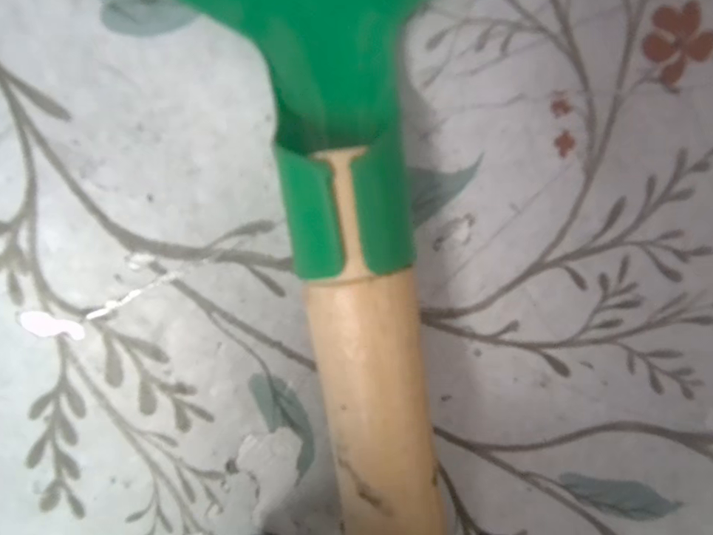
Camera-to-green plastic-headed rake @ x=369, y=389 range?
1: 7 centimeters 2: 13 centimeters 3: 25 centimeters
1
Next, the distance between the green plastic-headed rake @ x=369, y=389 and the point at x=12, y=354.
1: 13 centimeters 2: 6 centimeters
2
What's the distance to the point at x=12, y=354 from the camera position?
1: 9 centimeters 2: 5 centimeters
1
Give me the depth of the point at x=205, y=418.
1: 9 centimeters 2: 35 centimeters 3: 68 centimeters 4: 18 centimeters
1
Quick one: depth of the point at x=148, y=521?
1: 10 centimeters 2: 18 centimeters
1
Determine whether the point at x=261, y=199 is positioned at a distance of less than 20 centimeters from the camera.
1: No 2: Yes
2
Quick one: depth of the point at x=337, y=205?
1: 13 centimeters 2: 2 centimeters 3: 4 centimeters 4: 7 centimeters
4
So is the point at x=537, y=302 further from the camera than 4 centimeters, would you say?
1: No 2: Yes
2
